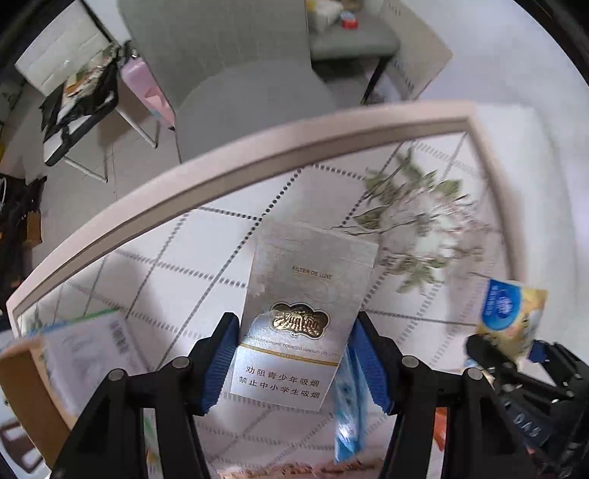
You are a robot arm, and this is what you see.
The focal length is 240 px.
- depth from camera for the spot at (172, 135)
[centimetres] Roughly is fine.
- 91 centimetres
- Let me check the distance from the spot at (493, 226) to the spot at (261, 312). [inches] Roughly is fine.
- 10 inches
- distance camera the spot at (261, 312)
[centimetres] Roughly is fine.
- 10 centimetres
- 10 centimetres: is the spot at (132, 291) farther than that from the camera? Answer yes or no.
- yes
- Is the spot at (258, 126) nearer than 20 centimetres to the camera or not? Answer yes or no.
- no
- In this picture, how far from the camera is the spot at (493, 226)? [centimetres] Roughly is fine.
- 20 centimetres
